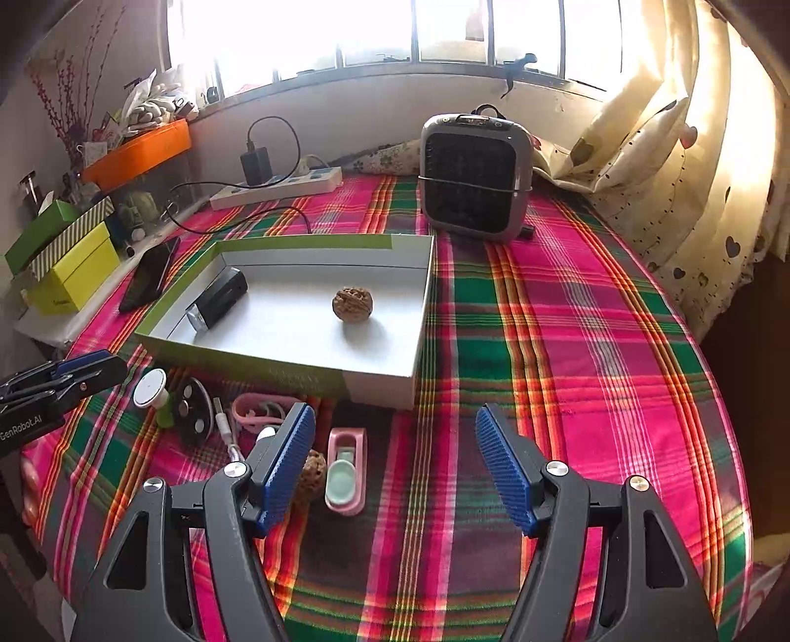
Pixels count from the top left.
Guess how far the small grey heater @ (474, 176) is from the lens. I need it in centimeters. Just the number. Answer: 26.4
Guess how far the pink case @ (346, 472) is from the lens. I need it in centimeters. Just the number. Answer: 13.5
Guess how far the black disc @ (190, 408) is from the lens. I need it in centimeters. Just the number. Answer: 16.6
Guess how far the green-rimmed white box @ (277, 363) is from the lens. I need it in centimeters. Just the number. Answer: 16.9
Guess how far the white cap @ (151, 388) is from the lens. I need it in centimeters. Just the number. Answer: 16.1
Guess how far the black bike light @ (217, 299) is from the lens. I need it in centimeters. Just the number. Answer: 24.1
